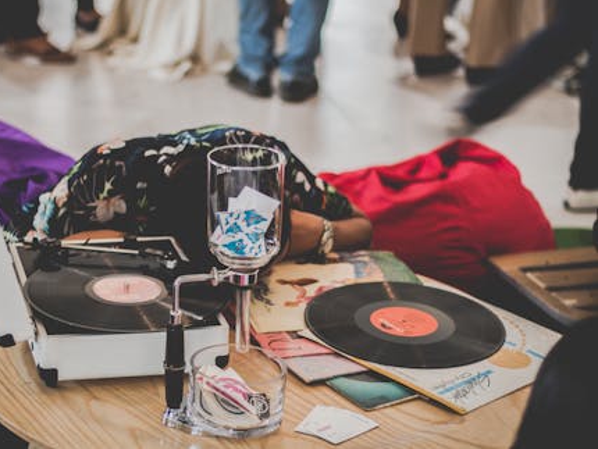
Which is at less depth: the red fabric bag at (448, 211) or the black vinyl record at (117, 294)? The black vinyl record
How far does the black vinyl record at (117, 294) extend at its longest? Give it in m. About 0.299 m
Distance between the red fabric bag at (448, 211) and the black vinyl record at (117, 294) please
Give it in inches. About 53.7 in
